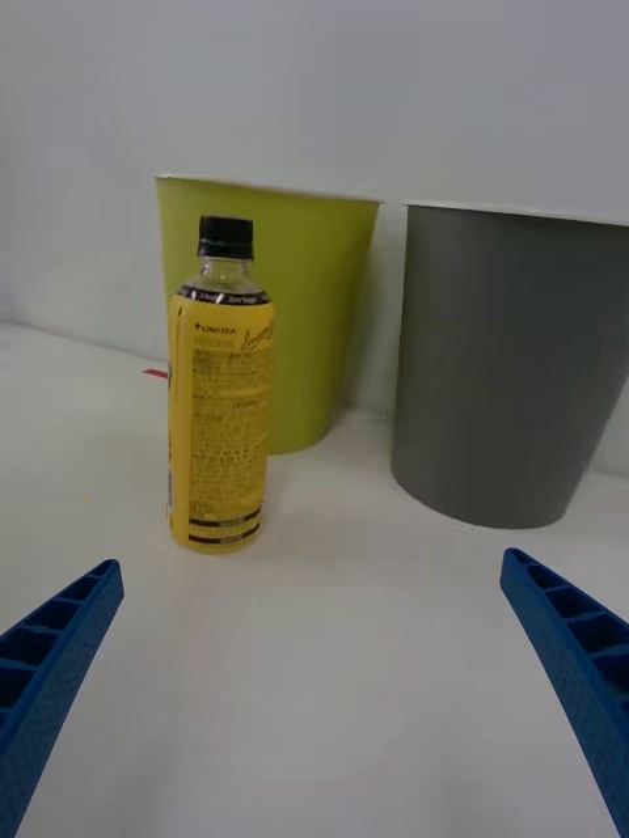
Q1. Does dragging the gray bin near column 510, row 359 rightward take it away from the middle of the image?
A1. yes

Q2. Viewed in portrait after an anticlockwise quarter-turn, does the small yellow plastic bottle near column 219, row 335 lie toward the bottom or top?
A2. bottom

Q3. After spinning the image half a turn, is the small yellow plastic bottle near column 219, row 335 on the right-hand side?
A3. yes

